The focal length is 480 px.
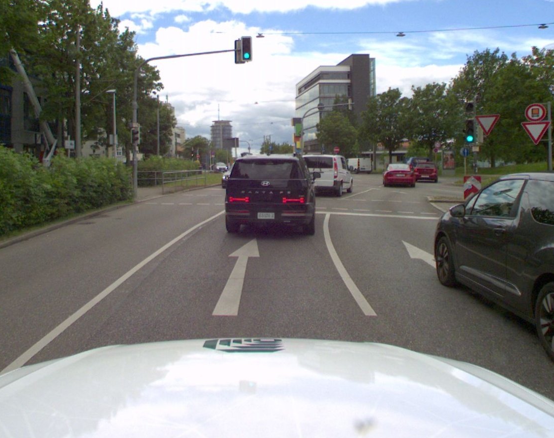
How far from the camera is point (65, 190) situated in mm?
12445

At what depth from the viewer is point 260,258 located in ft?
25.6

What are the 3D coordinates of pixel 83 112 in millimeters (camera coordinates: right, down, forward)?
(-14763, -7825, 34374)

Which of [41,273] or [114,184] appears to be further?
[114,184]

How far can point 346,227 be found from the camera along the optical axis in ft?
38.0

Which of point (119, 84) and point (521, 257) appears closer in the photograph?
point (521, 257)

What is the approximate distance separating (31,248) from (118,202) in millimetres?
7914

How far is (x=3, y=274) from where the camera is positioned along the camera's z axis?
22.8 ft

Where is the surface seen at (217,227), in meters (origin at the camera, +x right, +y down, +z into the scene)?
(-1.41, 0.17, 11.08)

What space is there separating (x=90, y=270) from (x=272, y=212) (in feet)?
12.0

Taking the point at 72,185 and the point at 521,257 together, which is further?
the point at 72,185

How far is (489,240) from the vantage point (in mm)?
4950

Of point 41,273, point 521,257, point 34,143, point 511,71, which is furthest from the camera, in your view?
point 511,71

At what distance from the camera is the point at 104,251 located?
855 centimetres

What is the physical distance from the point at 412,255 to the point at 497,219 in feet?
11.0

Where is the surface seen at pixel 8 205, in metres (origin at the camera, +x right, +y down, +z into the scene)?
(-5.74, -0.28, 9.78)

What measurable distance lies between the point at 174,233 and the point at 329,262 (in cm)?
415

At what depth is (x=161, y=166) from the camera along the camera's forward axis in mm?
29053

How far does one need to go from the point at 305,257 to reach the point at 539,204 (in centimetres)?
406

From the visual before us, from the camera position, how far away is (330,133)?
240 ft

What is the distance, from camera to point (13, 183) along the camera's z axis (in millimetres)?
10083

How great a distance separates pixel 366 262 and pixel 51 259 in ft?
16.9

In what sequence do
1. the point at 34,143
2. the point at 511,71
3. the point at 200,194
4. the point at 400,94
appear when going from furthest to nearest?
the point at 400,94 > the point at 511,71 > the point at 34,143 > the point at 200,194
